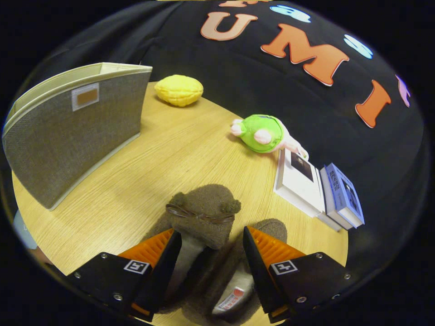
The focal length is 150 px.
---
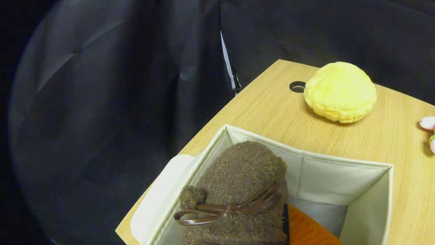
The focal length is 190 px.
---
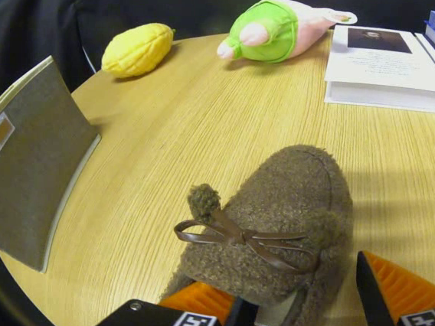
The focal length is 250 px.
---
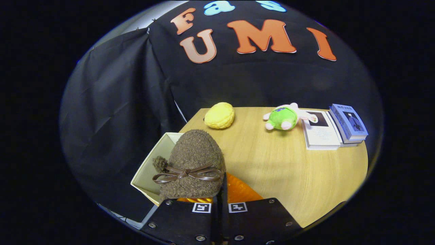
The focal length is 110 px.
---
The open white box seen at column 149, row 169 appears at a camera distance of 11.3 inches.
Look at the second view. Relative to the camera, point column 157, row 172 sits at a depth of 35.1 inches.
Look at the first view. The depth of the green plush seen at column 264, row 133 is 13.5 inches.
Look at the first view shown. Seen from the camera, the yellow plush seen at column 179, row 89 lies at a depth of 16.1 inches.
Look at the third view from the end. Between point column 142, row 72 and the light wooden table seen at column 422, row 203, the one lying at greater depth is point column 142, row 72.
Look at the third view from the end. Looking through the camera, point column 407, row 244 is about 4.6 inches away.
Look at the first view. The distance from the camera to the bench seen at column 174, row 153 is 12.5 inches.
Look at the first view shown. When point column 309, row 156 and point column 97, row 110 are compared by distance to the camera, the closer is point column 97, row 110.
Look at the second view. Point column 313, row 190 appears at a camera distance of 8.4 inches.
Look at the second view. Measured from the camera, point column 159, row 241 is 5.6 inches away.
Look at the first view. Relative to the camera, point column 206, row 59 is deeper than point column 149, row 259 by 21.1 inches.
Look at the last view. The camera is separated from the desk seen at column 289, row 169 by 12.1 inches.
